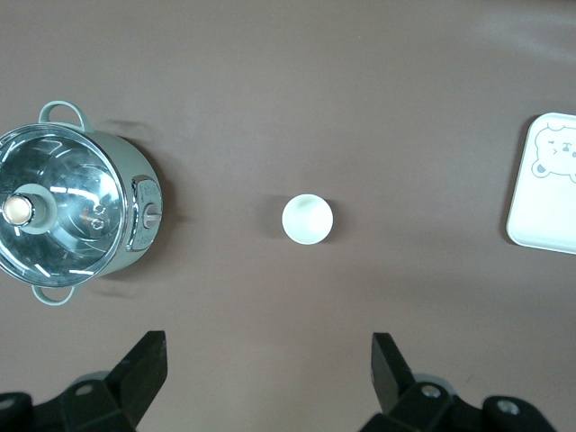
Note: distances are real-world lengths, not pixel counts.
The spot at pixel 447,136 and the spot at pixel 467,169 are 6.6 centimetres apart.
The spot at pixel 263,330 and the spot at pixel 526,215 are 49.6 centimetres apart.
The spot at pixel 456,306 and the spot at pixel 355,148 are 32.8 centimetres apart.
The z-distance from the camera to the spot at pixel 456,306 is 60.9 centimetres.
The photo places the spot at pixel 526,215 at a depth of 58.0 centimetres.
Relative to the camera, the spot at pixel 263,330 sits at a depth of 64.1 centimetres.
